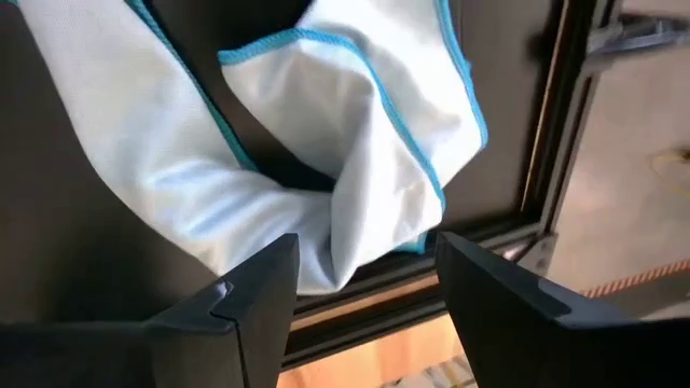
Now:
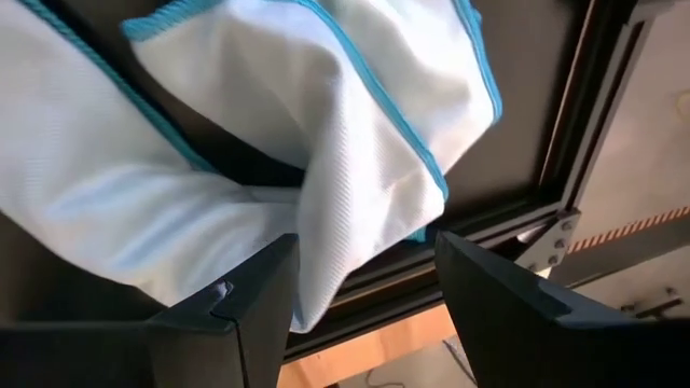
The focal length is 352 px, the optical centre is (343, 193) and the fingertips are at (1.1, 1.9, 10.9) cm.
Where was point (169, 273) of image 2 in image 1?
[225, 244]
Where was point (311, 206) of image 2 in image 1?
[341, 200]
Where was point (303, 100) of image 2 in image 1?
[343, 115]
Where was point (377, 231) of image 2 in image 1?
[390, 229]
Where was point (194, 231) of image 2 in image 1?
[245, 214]
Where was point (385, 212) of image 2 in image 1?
[396, 213]
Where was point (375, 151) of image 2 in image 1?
[390, 162]
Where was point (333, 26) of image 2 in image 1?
[367, 64]
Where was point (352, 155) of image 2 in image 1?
[375, 160]
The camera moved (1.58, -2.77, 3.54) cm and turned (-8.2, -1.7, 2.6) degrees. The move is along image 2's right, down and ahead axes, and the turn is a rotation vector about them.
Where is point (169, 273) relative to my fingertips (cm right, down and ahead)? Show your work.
Match in image 1: (225, 244)
Lens distortion: small
Corrected for the turn = (225, 244) rotated by (8.2, 1.7, -2.6) degrees = (239, 198)
Disparity in y = 198 - 273 = -75 px
Pixels from centre = 198 - 193 = 5 px
Depth = (focal length * move down - pixels from centre * move ahead) / disparity = (352 * (-2.77) - 5 * 3.54) / (-75) = (-975.04 - 17.7) / (-75) = -992.74 / (-75) = 13.2 cm
Right of the camera = (x - centre x) * depth / focal length = (169 - 343) * 13.2 / 352 = -6.5 cm
Down from the camera = (y - centre y) * depth / focal length = (273 - 193) * 13.2 / 352 = 3.0 cm
From the fingertips = (right, down, depth) - fingertips = (-6.5, 3.0, 13.2) - (1.1, 1.9, 10.9) = (-7.6, 1.1, 2.3) cm
Between the fingers? no
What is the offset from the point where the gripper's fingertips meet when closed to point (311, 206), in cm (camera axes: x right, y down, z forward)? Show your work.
Match in image 1: (341, 200)
Lens distortion: small
Corrected for the turn = (341, 200) rotated by (8.2, 1.7, -2.6) degrees = (351, 149)
Disparity in y = 149 - 206 = -57 px
Pixels from centre = 149 - 193 = -44 px
Depth = (focal length * move down - pixels from centre * move ahead) / disparity = (352 * (-2.77) - (-44) * 3.54) / (-57) = (-975.04 - (-155.76)) / (-57) = -819.28 / (-57) = 14.4 cm
Right of the camera = (x - centre x) * depth / focal length = (311 - 343) * 14.4 / 352 = -1.3 cm
Down from the camera = (y - centre y) * depth / focal length = (206 - 193) * 14.4 / 352 = 0.5 cm
From the fingertips = (right, down, depth) - fingertips = (-1.3, 0.5, 14.4) - (1.1, 1.9, 10.9) = (-2.4, -1.4, 3.5) cm
Between the fingers? no
